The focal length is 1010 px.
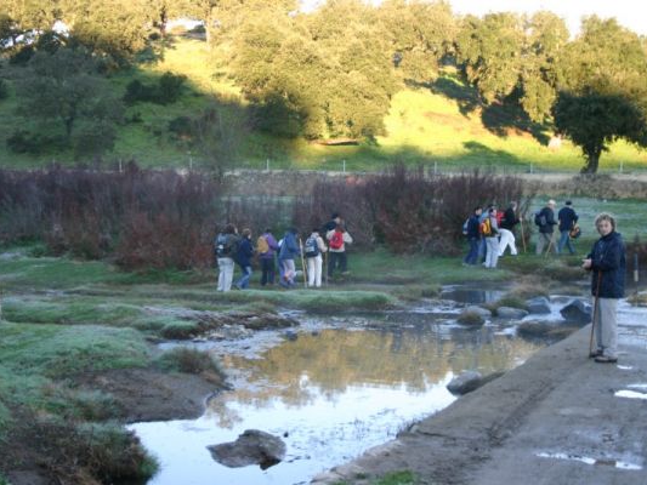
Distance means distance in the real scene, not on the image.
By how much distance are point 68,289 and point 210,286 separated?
3.78 metres

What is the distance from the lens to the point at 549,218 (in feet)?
104

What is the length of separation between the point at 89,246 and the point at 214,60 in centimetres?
4712

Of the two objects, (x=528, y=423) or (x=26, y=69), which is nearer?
(x=528, y=423)

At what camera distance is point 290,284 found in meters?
26.8

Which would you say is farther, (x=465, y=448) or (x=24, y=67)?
(x=24, y=67)

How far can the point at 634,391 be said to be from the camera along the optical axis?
39.4ft

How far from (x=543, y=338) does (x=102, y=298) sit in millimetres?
10549

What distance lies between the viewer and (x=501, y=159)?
66271 millimetres

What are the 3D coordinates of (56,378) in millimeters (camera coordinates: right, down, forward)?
(-3533, 1807, 13392)

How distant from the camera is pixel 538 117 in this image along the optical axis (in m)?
72.3

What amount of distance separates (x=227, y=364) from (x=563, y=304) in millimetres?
9895

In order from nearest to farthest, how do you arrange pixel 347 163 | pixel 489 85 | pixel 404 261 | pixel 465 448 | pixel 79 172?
pixel 465 448 → pixel 404 261 → pixel 79 172 → pixel 347 163 → pixel 489 85

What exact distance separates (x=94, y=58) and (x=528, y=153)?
30209 mm

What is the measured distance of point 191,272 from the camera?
28837 mm

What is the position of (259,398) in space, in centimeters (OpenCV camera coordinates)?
(-89, 216, 1404)

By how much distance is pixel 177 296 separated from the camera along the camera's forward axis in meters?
25.2

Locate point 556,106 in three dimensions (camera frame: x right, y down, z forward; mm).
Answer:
(14147, -8289, 61494)

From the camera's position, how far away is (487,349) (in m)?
18.0

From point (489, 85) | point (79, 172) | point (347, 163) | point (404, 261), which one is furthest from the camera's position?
point (489, 85)

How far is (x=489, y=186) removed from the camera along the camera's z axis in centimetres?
3367

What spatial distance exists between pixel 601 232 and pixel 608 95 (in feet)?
156

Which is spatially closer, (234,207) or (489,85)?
(234,207)
